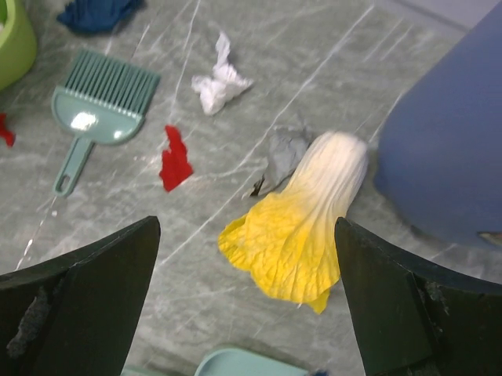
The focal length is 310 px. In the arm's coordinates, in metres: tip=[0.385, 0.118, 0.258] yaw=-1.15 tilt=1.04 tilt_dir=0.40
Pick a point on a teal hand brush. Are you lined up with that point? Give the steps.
Teal hand brush: pixel (102, 102)
Going straight down, the gripper lands at: (248, 230)
Error right in the image: about -0.195 m
Error up in the image: about 0.169 m
Image right, in the arm's axes = (cos(yaw), sin(yaw)) = (cos(-1.15), sin(-1.15)) = (0.408, -0.913)
Image up, in the arm's axes = (-sin(yaw), cos(yaw)) = (0.913, 0.408)
Move = error right * image right + error up * image up = -0.195 * (0.408, -0.913) + 0.169 * (0.913, 0.408) = (0.075, 0.247) m
Goal = tip + move = (0.385, 0.118) + (0.075, 0.247) = (0.460, 0.365) m
Distance to move = sqrt(0.075^2 + 0.247^2) = 0.258 m
Lined up (within 0.02 m)? 0.258 >= 0.02, so no
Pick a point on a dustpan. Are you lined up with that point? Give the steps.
Dustpan: pixel (223, 362)
Going straight down, the gripper lands at: (248, 230)
Error right in the image: about -0.029 m
Error up in the image: about -0.156 m
Image right, in the arm's axes = (cos(yaw), sin(yaw)) = (cos(-1.15), sin(-1.15)) = (0.408, -0.913)
Image up, in the arm's axes = (-sin(yaw), cos(yaw)) = (0.913, 0.408)
Move = error right * image right + error up * image up = -0.029 * (0.408, -0.913) + (-0.156) * (0.913, 0.408) = (-0.154, -0.037) m
Goal = tip + move = (0.385, 0.118) + (-0.154, -0.037) = (0.231, 0.081) m
Distance to move = sqrt((-0.154)^2 + (-0.037)^2) = 0.158 m
Lined up (within 0.02 m)? 0.158 >= 0.02, so no
